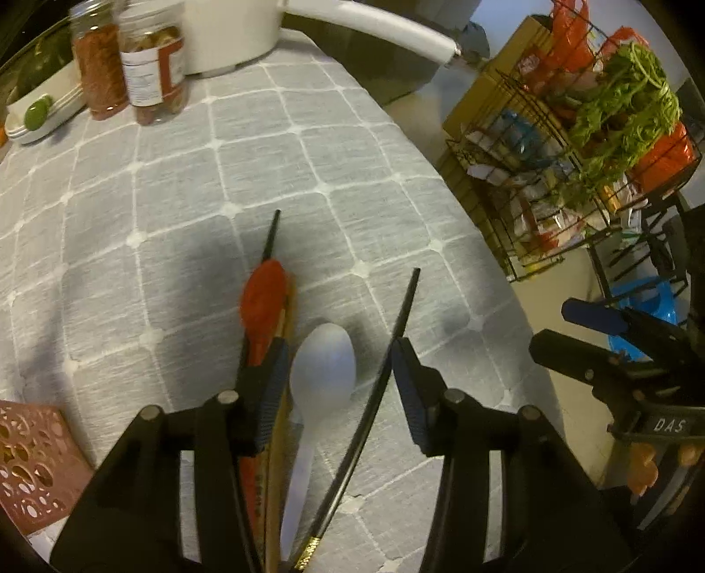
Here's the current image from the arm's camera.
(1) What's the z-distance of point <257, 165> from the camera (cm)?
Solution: 19.1
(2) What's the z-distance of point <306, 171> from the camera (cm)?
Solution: 20.1
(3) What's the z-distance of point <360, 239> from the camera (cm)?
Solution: 19.1
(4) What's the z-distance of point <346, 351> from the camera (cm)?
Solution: 14.2
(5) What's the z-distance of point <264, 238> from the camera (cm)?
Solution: 17.2
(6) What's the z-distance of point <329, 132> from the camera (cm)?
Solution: 22.3
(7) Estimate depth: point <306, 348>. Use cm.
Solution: 13.9
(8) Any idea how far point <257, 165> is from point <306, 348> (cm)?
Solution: 14.3
